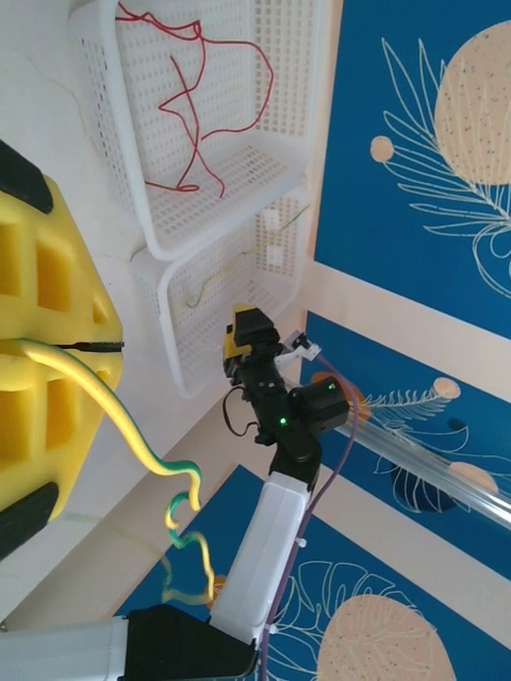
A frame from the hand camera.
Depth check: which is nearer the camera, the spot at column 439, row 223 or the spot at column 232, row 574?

the spot at column 232, row 574

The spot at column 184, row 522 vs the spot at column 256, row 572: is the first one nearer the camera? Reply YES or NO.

NO

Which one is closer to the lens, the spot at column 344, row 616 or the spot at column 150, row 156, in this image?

the spot at column 150, row 156

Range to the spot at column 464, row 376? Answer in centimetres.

73.9 cm

